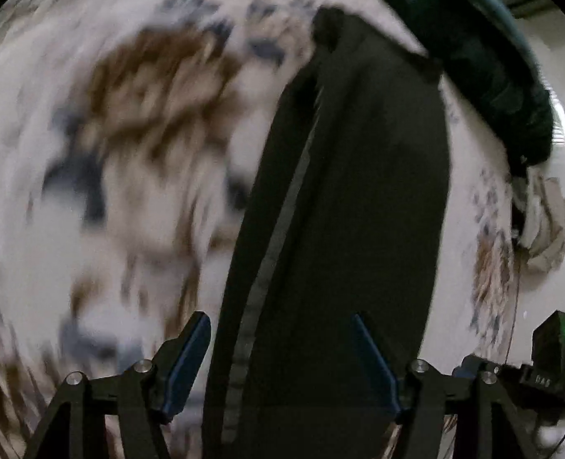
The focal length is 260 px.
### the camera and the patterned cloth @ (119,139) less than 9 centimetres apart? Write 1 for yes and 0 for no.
0

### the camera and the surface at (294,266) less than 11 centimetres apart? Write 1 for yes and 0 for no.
0

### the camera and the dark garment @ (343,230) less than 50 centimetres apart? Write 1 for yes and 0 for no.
1

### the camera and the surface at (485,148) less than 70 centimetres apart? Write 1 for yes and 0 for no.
1

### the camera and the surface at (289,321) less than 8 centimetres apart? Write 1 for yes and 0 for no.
0

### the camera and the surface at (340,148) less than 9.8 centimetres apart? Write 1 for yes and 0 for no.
0

